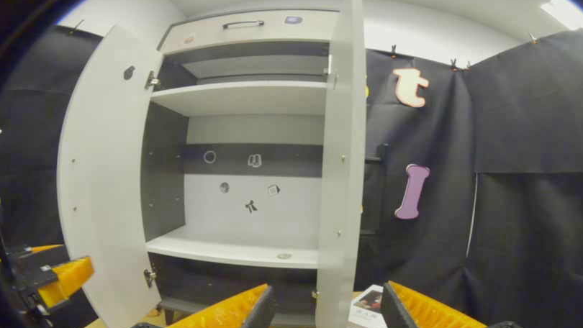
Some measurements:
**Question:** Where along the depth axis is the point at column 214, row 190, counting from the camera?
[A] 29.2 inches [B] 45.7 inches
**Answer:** A

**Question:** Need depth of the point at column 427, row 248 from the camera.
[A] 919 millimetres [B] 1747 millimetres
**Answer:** A

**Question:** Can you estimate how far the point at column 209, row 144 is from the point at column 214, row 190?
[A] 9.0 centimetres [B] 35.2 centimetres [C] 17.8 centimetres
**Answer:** C

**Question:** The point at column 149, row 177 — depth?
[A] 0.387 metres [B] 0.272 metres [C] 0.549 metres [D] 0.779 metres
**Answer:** C

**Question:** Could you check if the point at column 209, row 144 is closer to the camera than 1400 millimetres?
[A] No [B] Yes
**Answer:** B

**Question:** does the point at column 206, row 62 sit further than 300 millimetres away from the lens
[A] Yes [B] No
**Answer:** A

